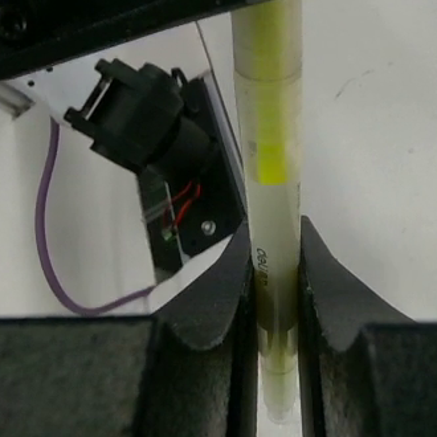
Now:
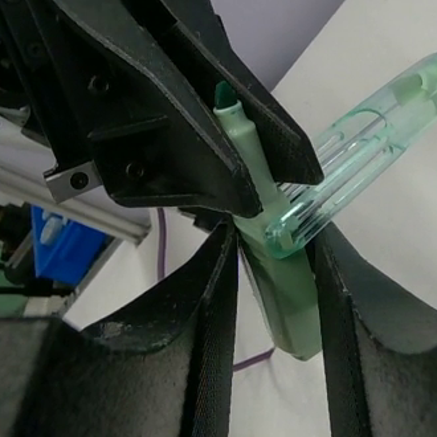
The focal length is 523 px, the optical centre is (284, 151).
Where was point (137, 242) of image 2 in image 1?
[14, 114]
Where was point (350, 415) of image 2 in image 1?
on the gripper
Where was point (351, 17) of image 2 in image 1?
out of view
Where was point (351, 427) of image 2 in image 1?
on the gripper
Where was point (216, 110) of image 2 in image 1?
moved
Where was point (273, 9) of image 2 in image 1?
out of view
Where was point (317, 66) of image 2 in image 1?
out of view
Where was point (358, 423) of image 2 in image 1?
on the gripper
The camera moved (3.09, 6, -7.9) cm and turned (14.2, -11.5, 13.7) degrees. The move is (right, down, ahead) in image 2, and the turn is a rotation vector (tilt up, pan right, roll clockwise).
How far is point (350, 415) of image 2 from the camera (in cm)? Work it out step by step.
Same point in image 1: it moves with the camera, so can't triangulate
Depth ~ 7.7 cm
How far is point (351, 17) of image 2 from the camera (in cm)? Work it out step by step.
Same point in image 1: out of view, so can't triangulate
Depth ~ 71.1 cm
